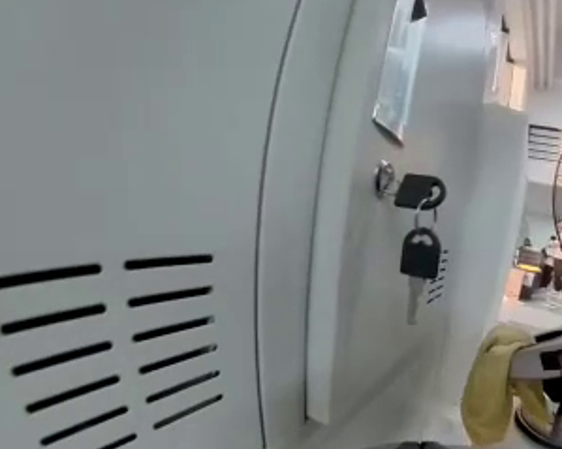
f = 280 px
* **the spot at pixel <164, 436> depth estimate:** 9.1 cm
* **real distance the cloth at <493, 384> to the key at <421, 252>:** 19.6 cm
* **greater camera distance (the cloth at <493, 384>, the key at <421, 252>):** the cloth
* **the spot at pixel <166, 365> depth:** 9.6 cm
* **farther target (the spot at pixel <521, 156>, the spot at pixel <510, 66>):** the spot at pixel <510, 66>
